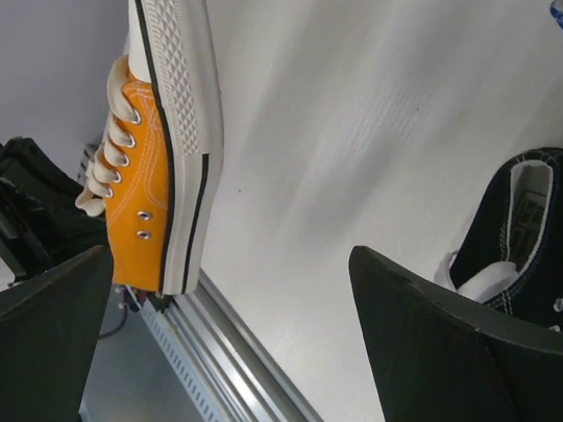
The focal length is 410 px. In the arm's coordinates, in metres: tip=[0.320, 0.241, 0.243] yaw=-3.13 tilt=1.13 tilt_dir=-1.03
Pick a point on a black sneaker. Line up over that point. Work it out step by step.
Black sneaker: pixel (513, 265)
Going straight down, the gripper lands at: (456, 229)
Gap right in the picture ≈ 0.052 m
Gap up in the picture ≈ -0.016 m
Picture right, in the arm's axes = (cos(yaw), sin(yaw)) = (cos(-3.13), sin(-3.13)) = (-1.000, -0.012)
Picture up, in the arm's axes = (-sin(yaw), cos(yaw)) = (0.012, -1.000)
Move = gap right * picture right + gap up * picture up = 0.052 * (-1.000, -0.012) + (-0.016) * (0.012, -1.000) = (-0.052, 0.015) m
New position = tip + move = (0.320, 0.241) + (-0.052, 0.015) = (0.268, 0.256) m
Length of the move = sqrt((-0.052)^2 + 0.015^2) = 0.054 m
Lined up already (within 0.02 m)? 0.054 >= 0.02, so no
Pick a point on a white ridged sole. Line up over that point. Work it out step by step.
White ridged sole: pixel (172, 4)
Going straight down, the gripper lands at: (456, 229)
Gap right in the picture ≈ -0.035 m
Gap up in the picture ≈ 0.102 m
Picture right, in the arm's axes = (cos(yaw), sin(yaw)) = (cos(-3.13), sin(-3.13)) = (-1.000, -0.012)
Picture up, in the arm's axes = (-sin(yaw), cos(yaw)) = (0.012, -1.000)
Move = gap right * picture right + gap up * picture up = -0.035 * (-1.000, -0.012) + 0.102 * (0.012, -1.000) = (0.036, -0.102) m
New position = tip + move = (0.320, 0.241) + (0.036, -0.102) = (0.356, 0.139) m
Length of the move = sqrt(0.036^2 + (-0.102)^2) = 0.108 m
Lined up already (within 0.02 m)? 0.108 >= 0.02, so no
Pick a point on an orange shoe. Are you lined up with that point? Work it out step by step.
Orange shoe: pixel (163, 203)
Going straight down, the gripper lands at: (456, 229)
Gap right in the picture ≈ -0.090 m
Gap up in the picture ≈ 0.018 m
Picture right, in the arm's axes = (cos(yaw), sin(yaw)) = (cos(-3.13), sin(-3.13)) = (-1.000, -0.012)
Picture up, in the arm's axes = (-sin(yaw), cos(yaw)) = (0.012, -1.000)
Move = gap right * picture right + gap up * picture up = -0.090 * (-1.000, -0.012) + 0.018 * (0.012, -1.000) = (0.090, -0.017) m
New position = tip + move = (0.320, 0.241) + (0.090, -0.017) = (0.410, 0.224) m
Length of the move = sqrt(0.090^2 + (-0.017)^2) = 0.092 m
Lined up (within 0.02 m)? 0.092 >= 0.02, so no
